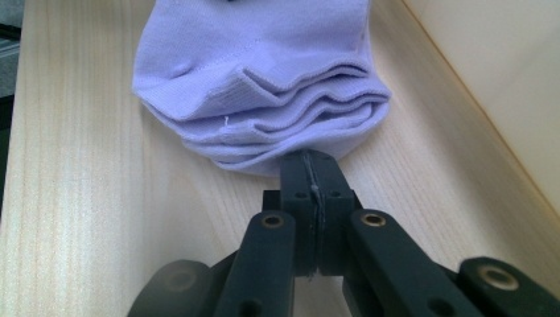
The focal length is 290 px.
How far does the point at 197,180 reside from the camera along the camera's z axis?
0.387 ft

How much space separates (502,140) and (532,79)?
3.1cm

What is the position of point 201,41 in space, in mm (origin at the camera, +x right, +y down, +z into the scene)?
(-29, -44, 108)

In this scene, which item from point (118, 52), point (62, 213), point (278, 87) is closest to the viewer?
point (278, 87)

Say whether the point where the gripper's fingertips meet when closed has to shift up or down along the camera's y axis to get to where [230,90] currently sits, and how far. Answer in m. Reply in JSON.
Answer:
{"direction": "up", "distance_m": 0.029}

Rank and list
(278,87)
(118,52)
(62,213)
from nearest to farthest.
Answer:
(278,87) → (62,213) → (118,52)

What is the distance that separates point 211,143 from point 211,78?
0.02 meters

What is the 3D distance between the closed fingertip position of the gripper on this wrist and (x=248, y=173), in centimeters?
2.2

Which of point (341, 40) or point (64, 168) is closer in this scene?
point (341, 40)

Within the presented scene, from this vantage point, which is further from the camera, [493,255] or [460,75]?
[460,75]

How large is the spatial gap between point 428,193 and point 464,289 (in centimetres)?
6.0

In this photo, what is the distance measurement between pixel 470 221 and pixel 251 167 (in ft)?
0.27

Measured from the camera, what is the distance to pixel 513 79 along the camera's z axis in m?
0.10

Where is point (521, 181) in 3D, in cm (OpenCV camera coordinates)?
(9.4, 0.9, 11.0)

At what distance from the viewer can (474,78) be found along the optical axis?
122mm

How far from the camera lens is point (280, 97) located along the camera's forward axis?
0.297 ft

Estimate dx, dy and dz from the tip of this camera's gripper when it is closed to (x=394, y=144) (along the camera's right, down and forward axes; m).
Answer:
(0.040, -0.014, 0.008)

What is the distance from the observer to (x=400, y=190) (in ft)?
0.37

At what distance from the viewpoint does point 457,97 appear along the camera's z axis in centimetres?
12.9

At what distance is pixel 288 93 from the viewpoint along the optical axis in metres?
0.09

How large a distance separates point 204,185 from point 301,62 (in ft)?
0.20

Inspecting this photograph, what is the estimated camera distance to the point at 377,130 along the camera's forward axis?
0.407 feet

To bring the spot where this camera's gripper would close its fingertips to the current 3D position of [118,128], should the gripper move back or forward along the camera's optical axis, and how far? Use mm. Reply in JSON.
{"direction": "forward", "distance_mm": 18}

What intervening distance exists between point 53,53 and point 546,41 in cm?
21.5

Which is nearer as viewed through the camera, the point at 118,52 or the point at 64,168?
the point at 64,168

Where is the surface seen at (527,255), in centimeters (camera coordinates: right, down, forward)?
(8.7, 3.4, 9.9)

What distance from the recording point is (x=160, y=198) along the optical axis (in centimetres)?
11.5
